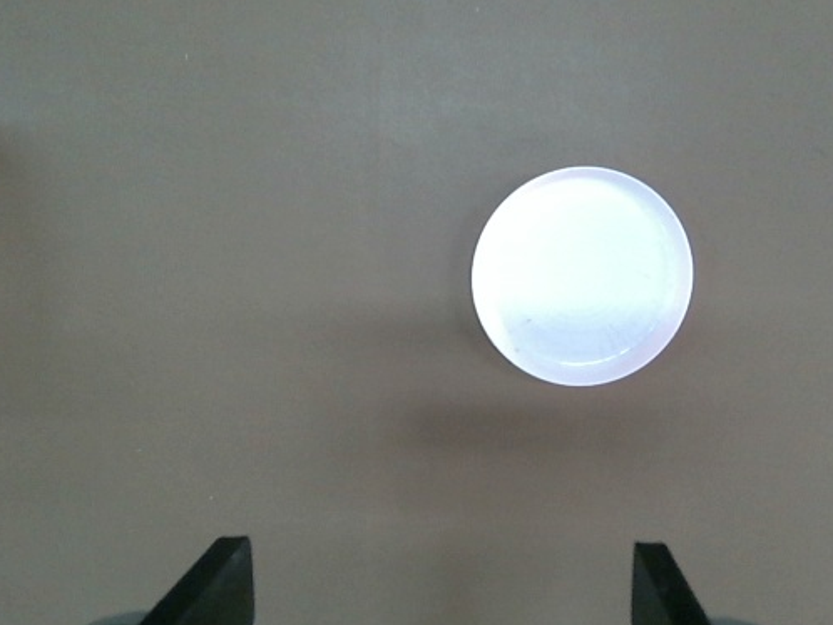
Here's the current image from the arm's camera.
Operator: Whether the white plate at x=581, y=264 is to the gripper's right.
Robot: yes
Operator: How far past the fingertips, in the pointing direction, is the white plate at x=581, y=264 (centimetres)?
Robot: 39.6 cm
